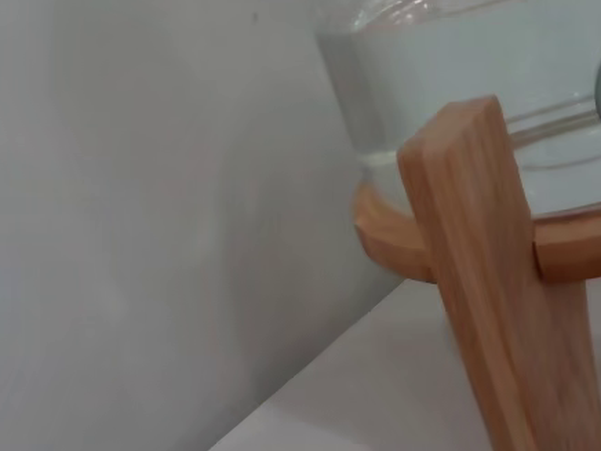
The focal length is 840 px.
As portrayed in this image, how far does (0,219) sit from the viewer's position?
319 mm

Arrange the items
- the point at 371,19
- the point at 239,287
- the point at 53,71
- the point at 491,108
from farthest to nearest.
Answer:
the point at 239,287 → the point at 53,71 → the point at 371,19 → the point at 491,108

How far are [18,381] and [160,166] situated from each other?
105 mm

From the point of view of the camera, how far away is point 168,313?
0.375 metres

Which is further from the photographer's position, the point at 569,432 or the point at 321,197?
the point at 321,197

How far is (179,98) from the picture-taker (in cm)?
37.2

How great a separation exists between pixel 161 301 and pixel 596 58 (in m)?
0.223

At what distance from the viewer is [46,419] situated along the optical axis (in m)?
0.337

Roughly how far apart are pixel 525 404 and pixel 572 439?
3.0 centimetres

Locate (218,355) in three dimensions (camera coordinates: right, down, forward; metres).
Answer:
(-0.039, 0.061, 0.396)

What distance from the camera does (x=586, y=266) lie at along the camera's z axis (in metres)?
0.216

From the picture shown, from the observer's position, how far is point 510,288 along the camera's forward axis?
0.210 meters

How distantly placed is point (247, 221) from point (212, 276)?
3.2cm

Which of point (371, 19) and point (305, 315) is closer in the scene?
point (371, 19)

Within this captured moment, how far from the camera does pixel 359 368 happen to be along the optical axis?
15.68 inches

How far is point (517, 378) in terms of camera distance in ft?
0.694

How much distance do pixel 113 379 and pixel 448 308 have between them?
0.192 metres

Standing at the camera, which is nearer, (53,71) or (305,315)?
(53,71)

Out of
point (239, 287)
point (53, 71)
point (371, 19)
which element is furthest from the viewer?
point (239, 287)

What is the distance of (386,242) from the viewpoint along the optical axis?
0.851ft

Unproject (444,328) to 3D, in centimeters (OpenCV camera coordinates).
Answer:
(7.0, 5.0, 40.4)

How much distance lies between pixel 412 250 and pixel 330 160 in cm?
20.1

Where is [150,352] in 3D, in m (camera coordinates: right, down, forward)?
(-0.065, 0.056, 0.370)
